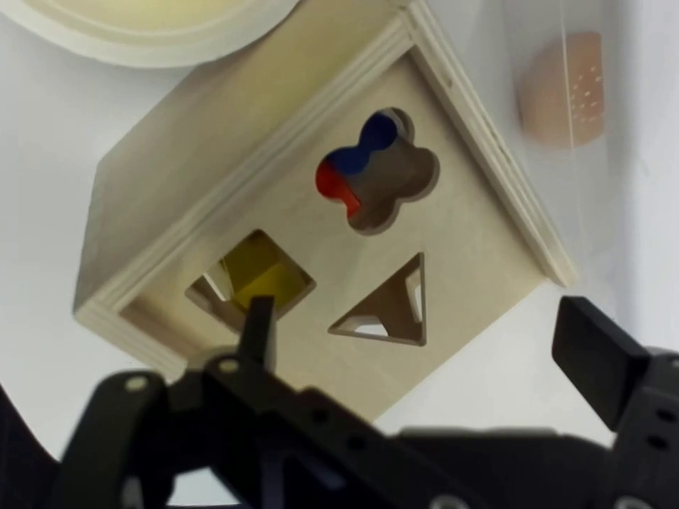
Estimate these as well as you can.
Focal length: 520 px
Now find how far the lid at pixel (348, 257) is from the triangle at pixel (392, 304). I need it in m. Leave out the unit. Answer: 0.04
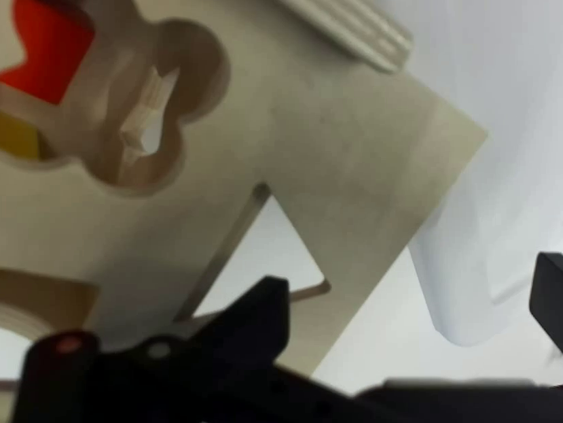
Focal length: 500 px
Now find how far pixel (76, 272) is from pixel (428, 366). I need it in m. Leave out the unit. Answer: 0.39
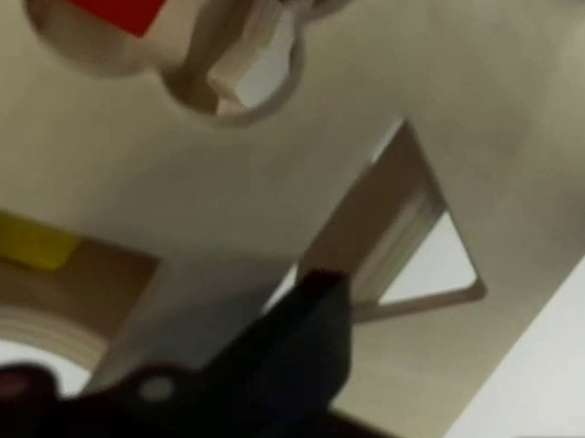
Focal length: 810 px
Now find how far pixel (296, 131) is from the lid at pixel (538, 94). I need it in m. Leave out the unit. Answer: 0.04
